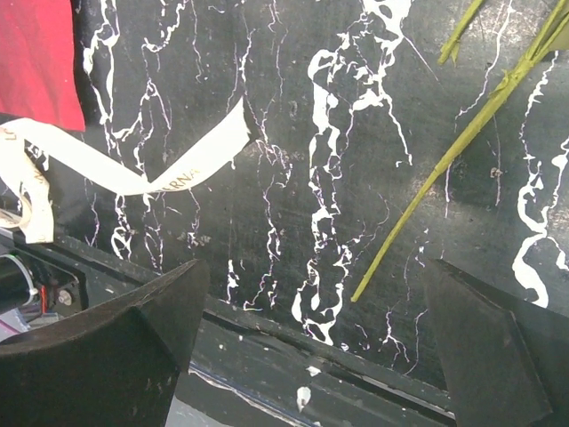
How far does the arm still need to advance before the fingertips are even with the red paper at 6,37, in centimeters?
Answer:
27.6 cm
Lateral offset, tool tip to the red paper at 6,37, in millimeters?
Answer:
left by 279 mm
